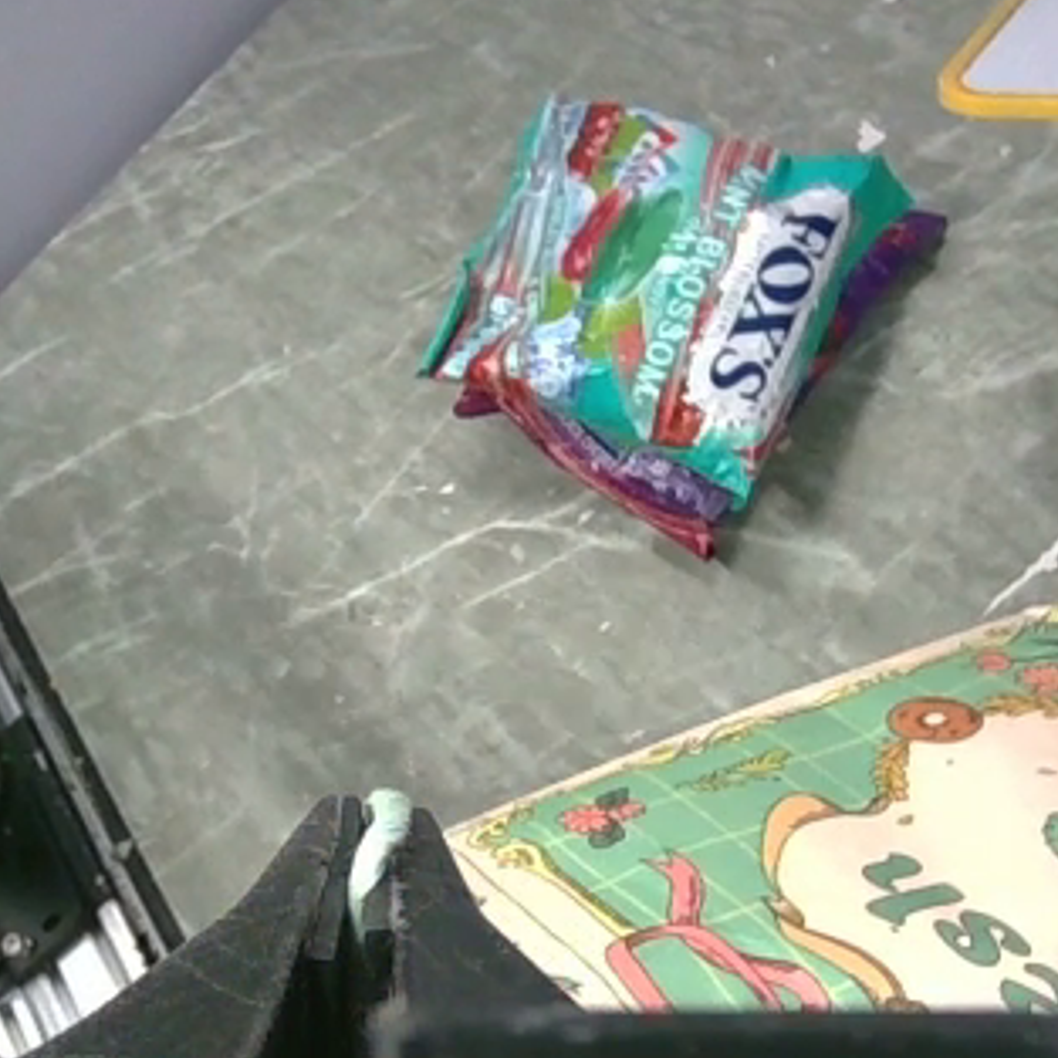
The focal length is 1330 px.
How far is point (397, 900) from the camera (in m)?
0.114
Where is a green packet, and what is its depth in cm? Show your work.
Location: (660, 268)
Edges: (603, 438), (728, 138)
Span in the image = sqrt((728 - 603)^2 + (438 - 138)^2) = 325 px
Actual span ≈ 11.9 cm
Depth = focal length * actual span / span in the image = 1330 * 11.9 / 325 = 48.7 cm
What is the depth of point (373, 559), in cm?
58.5
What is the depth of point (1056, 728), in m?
0.296
